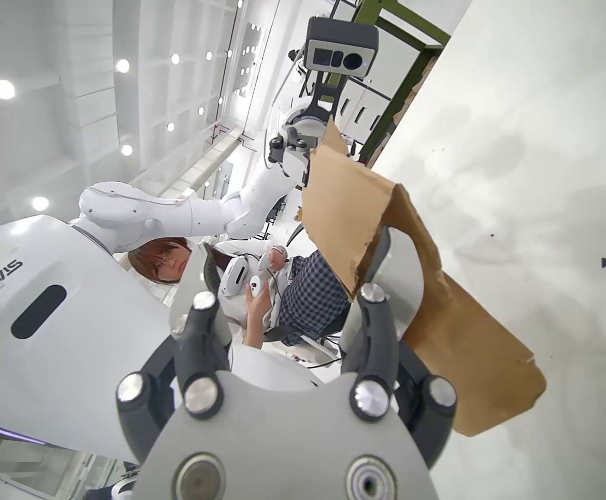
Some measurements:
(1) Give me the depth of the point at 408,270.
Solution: 0.09 m
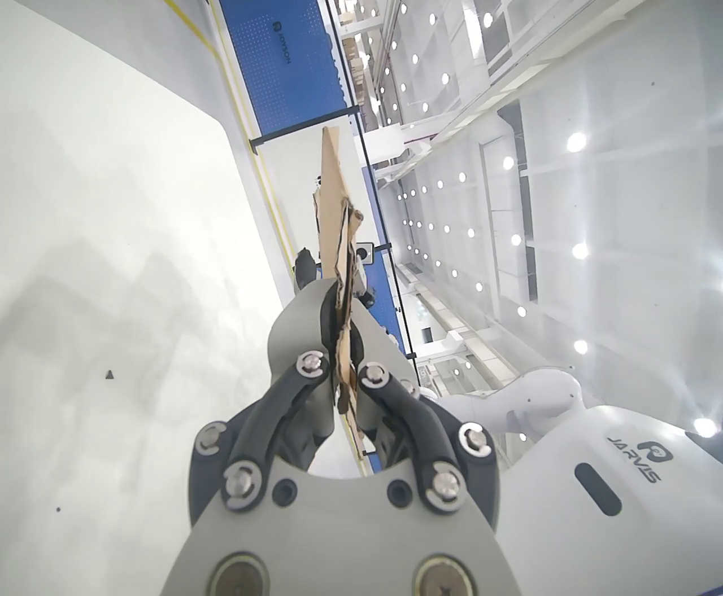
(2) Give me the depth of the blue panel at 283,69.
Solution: 2.55 m
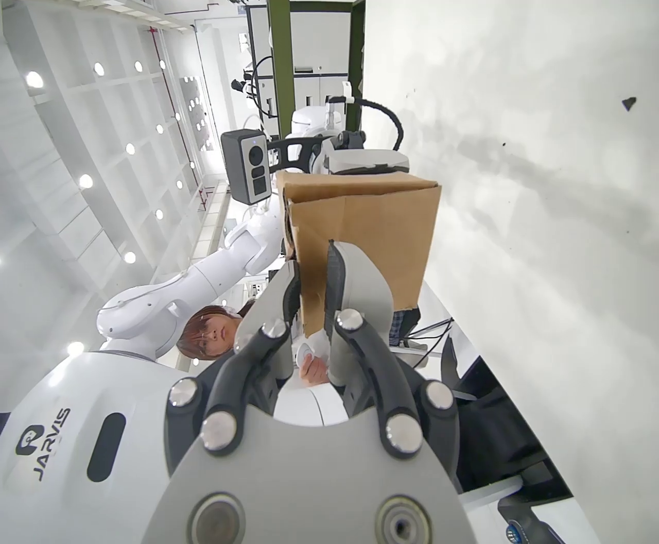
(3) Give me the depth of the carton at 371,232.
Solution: 0.13 m
